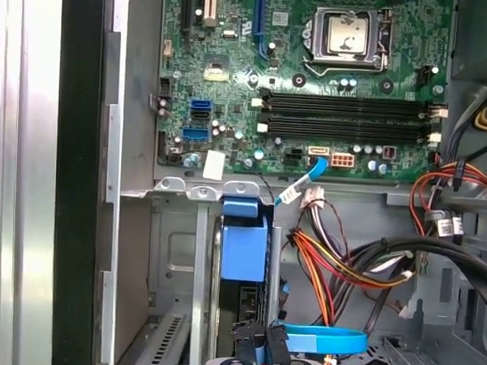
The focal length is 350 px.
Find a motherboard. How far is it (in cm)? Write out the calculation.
Location: (280, 78)
Edges: (161, 72), (446, 85)
Size in the image = √((446 − 161)² + (85 − 72)²) = 285 px
True size ≈ 24.9 cm
Distance from the camera = focal length × true size / size in the image = 350 × 24.9 / 285 = 30.6 cm
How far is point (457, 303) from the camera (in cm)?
26.9
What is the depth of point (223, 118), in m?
0.31
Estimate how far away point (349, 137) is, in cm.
30.0
